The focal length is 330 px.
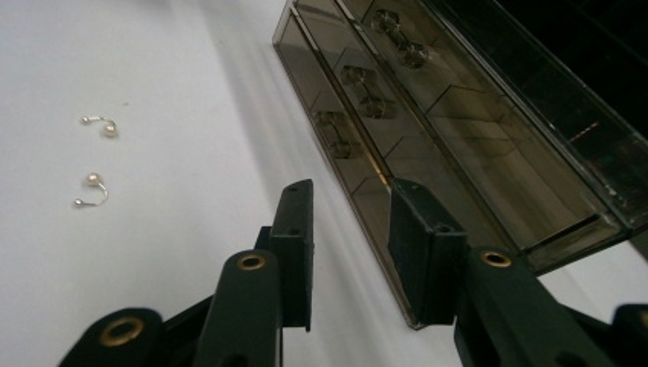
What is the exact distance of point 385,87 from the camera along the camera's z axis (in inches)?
6.73

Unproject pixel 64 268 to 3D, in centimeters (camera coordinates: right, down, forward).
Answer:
(-9.4, 3.1, 12.0)

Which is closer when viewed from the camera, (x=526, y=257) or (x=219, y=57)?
(x=526, y=257)

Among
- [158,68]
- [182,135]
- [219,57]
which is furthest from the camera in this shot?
[219,57]

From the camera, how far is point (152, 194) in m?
0.150

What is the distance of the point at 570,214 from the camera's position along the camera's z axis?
0.108 metres

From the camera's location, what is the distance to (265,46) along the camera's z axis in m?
0.260

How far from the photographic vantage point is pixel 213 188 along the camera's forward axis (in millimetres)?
166

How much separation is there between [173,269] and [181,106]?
0.319ft

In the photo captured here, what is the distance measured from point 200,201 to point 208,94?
78 millimetres

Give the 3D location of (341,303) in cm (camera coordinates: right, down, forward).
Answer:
(0.9, 5.7, 16.0)

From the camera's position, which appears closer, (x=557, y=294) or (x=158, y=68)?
(x=158, y=68)

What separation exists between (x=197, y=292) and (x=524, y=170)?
0.440 ft

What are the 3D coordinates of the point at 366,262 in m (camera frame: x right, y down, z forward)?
(0.024, 0.042, 0.180)

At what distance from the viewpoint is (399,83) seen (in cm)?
16.4

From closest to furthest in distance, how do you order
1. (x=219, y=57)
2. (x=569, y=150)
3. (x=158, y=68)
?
(x=569, y=150), (x=158, y=68), (x=219, y=57)

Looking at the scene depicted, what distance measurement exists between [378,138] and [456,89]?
1.91 inches

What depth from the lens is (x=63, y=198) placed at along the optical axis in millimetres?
133

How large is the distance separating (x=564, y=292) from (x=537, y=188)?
183mm

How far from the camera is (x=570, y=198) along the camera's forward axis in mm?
108

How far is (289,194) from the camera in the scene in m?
0.096

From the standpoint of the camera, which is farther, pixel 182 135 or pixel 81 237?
pixel 182 135

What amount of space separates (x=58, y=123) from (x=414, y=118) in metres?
0.165
